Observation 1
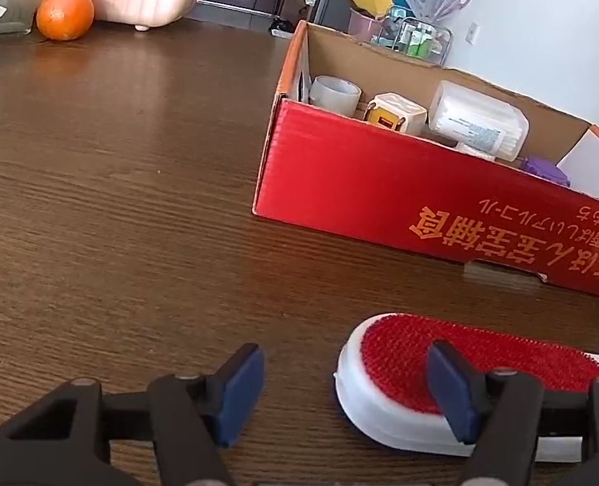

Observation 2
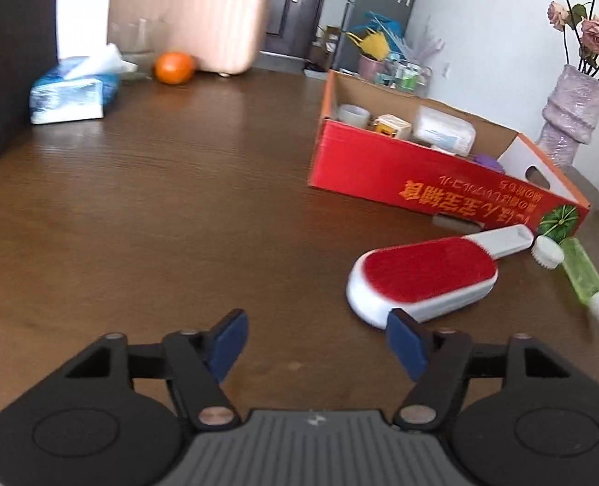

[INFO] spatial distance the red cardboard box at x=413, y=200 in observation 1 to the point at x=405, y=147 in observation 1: 3.2 cm.
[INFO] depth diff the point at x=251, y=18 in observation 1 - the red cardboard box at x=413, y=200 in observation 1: 380.0 cm.
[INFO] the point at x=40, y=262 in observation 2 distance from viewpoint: 19.3 cm.
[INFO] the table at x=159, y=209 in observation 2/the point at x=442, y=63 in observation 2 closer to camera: The table at x=159, y=209 in observation 2.
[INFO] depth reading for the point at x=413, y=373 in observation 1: 15.2 cm.
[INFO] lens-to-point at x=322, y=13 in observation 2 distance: 384.8 cm.
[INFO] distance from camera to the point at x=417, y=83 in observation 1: 42.4 cm.
